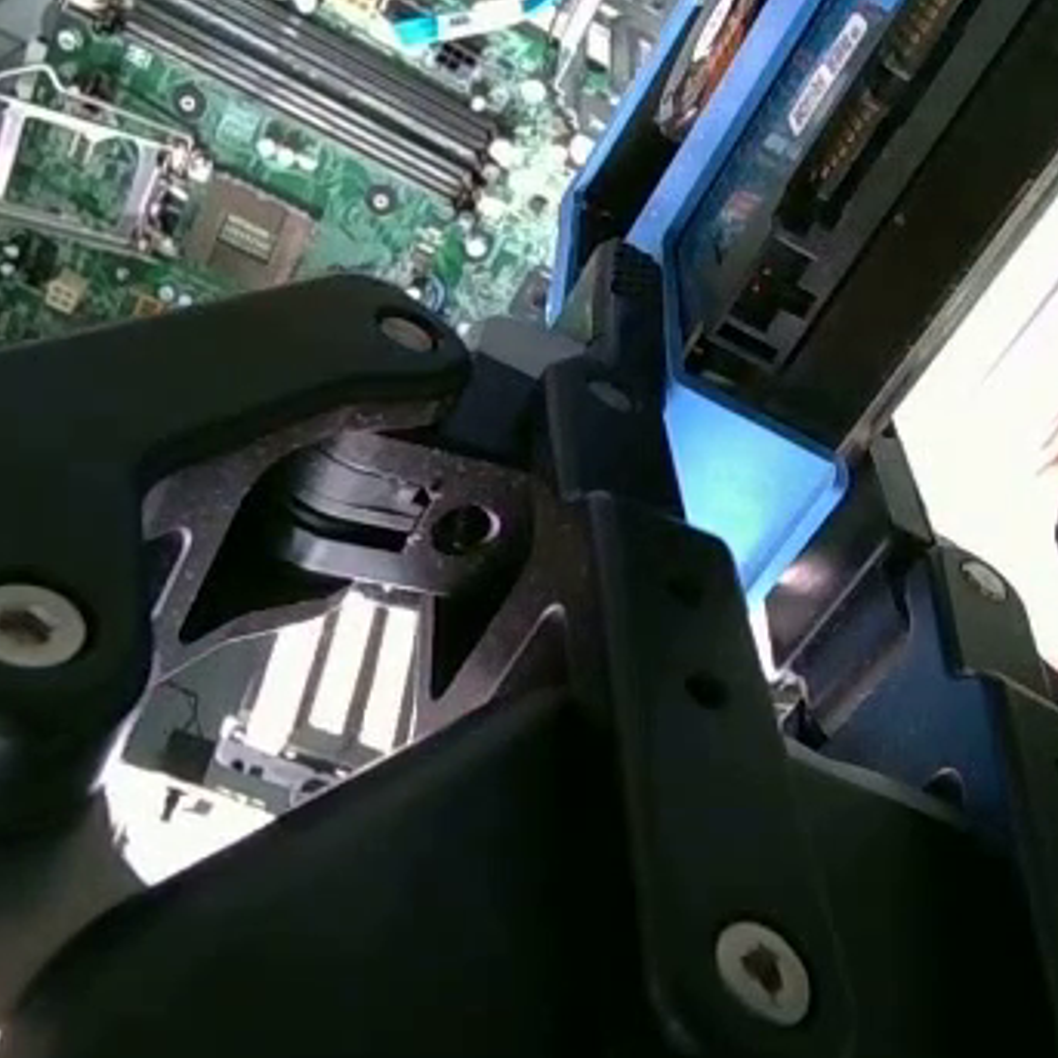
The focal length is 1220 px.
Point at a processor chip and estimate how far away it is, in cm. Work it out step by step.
Position in the image: (251, 239)
Edges: (201, 214), (300, 264)
Apparent size = √((300 - 201)² + (264 - 214)²) = 111 px
Physical size ≈ 4.0 cm
Distance from the camera = focal length × physical size / apparent size = 1220 × 4.0 / 111 = 44.0 cm
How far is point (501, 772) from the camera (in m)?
0.079
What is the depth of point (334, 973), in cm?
6.2
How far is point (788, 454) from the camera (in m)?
0.141
